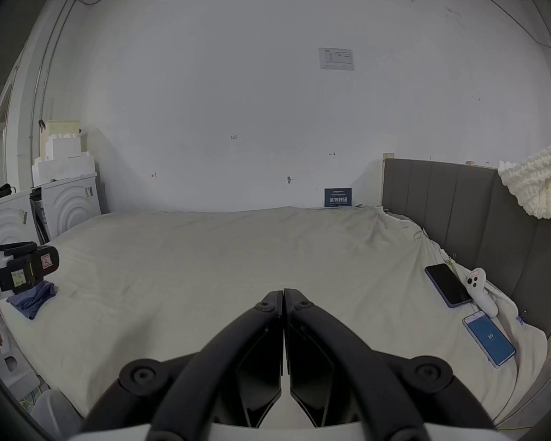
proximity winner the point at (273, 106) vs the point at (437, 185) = the point at (437, 185)
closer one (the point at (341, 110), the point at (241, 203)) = the point at (341, 110)
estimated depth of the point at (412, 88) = 941 mm
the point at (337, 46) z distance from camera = 916 mm
